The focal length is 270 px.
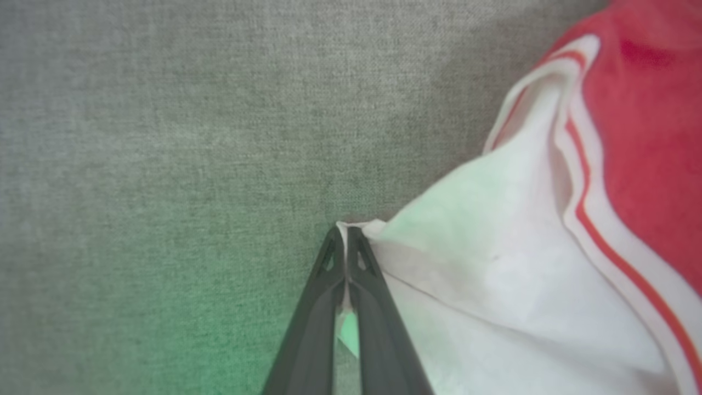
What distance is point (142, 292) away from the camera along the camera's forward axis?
8.3 cm

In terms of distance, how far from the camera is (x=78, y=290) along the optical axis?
0.082 metres

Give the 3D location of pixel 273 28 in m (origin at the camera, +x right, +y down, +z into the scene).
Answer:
(-0.025, -0.051, 0.085)

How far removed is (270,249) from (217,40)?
69mm

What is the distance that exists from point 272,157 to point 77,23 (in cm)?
7.6

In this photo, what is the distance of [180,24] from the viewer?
0.080 metres

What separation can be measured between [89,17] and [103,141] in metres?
0.040

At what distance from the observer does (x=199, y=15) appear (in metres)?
0.081

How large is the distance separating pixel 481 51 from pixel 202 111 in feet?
0.312

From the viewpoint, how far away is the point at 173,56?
81 mm

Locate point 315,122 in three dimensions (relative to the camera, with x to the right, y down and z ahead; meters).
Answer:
(-0.012, -0.022, 0.088)

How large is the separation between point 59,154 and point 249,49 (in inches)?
2.71

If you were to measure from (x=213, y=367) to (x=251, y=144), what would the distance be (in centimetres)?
7.5

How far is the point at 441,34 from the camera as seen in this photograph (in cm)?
9.0

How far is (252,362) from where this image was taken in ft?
0.288

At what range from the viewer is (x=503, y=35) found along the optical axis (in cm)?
9.2

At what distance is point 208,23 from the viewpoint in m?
0.082

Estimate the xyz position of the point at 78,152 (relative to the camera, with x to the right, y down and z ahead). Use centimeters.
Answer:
(-8.5, -1.2, 8.0)
